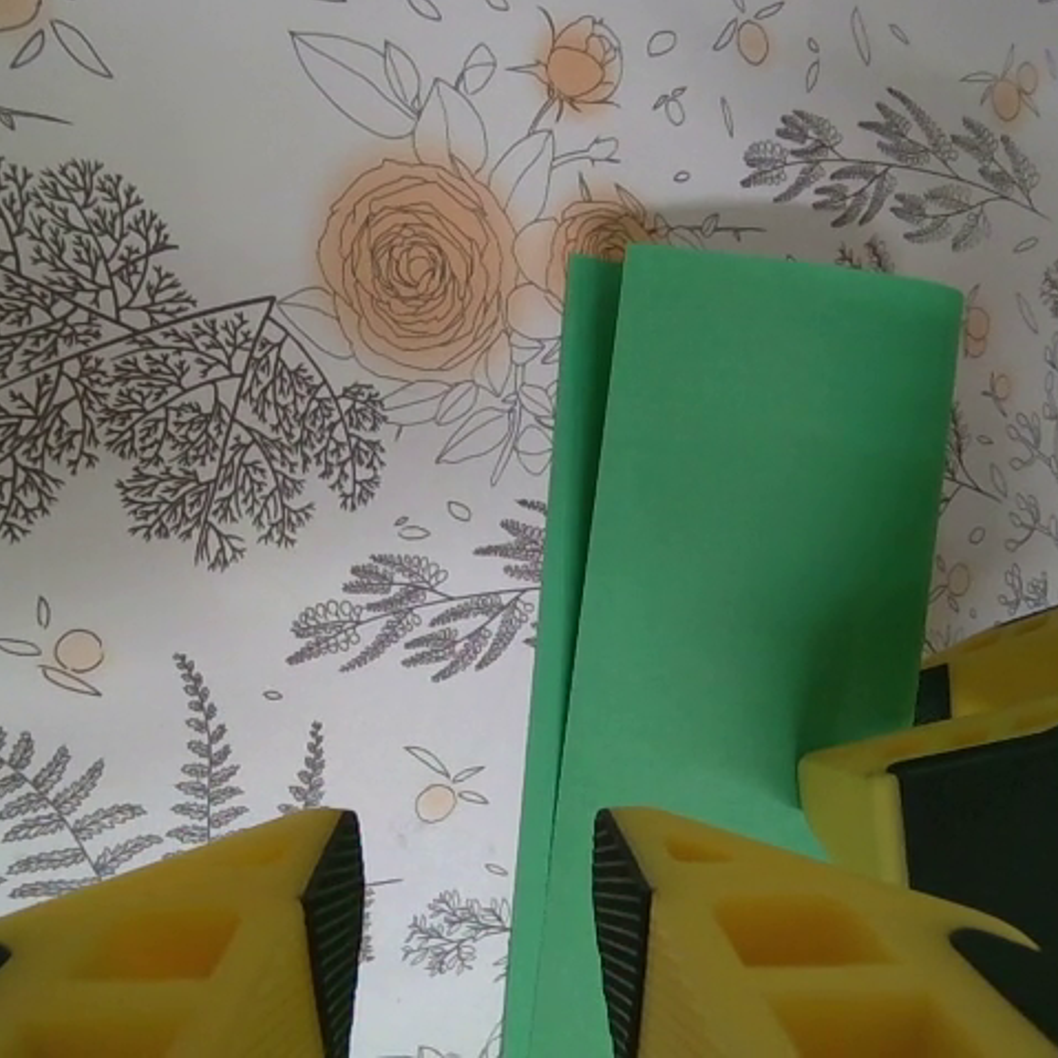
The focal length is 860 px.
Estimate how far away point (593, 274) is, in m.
0.177
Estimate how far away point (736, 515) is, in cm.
17.8
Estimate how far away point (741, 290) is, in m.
0.172
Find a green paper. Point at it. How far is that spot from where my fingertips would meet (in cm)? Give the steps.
Where the fingertips would meet: at (479, 844), depth ≈ 9.4 cm
Green paper: at (756, 584), depth ≈ 18.0 cm
Ahead = object depth - fingertip depth = 18.0 - 9.4 = 8.6 cm
Right of the fingertips ≈ 6.0 cm
Down from the fingertips ≈ -2.3 cm
Total distance = √(ahead² + right² + down²) = √(8.6² + 6.0² + (-2.3)²) = 10.7 cm
